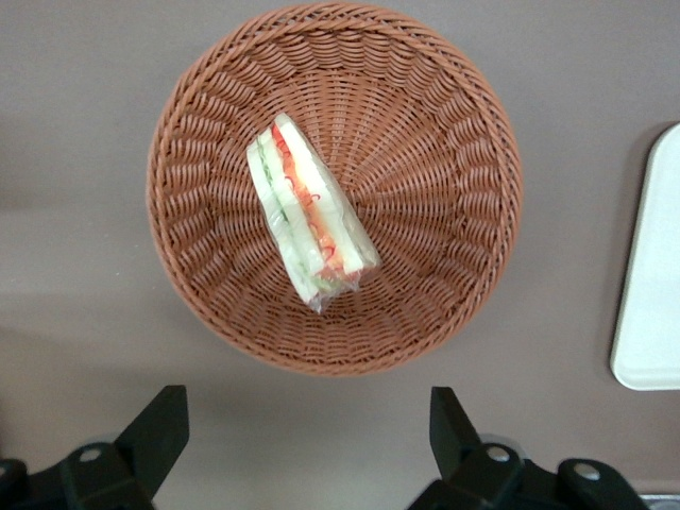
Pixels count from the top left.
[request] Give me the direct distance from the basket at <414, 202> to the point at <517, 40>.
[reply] Approximately 153 mm.
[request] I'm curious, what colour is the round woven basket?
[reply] The basket is a reddish brown.
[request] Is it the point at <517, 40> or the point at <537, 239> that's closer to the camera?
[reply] The point at <517, 40>.
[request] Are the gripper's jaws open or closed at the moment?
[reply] The gripper is open, with a wide gap between its two black jaws.
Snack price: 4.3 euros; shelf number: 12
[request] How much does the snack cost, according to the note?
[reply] The snack costs 4.3 euros.
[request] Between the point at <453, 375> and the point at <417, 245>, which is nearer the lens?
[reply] The closer one is the point at <417, 245>.
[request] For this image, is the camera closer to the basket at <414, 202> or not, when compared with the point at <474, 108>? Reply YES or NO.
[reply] NO.
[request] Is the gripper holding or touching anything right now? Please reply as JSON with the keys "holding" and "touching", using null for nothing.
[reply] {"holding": null, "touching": null}
